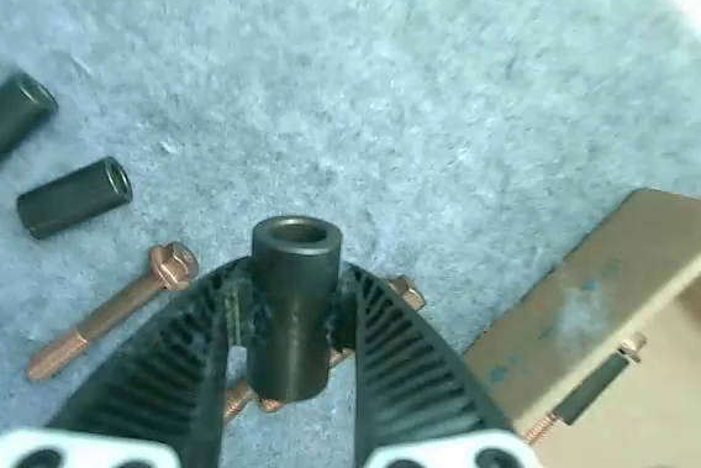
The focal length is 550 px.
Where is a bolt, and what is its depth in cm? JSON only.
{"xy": [173, 271], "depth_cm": 19.5}
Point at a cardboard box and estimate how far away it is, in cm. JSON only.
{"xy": [628, 283], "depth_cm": 18.5}
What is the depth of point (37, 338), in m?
0.210
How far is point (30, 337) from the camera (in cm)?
21.0
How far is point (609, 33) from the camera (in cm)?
21.0
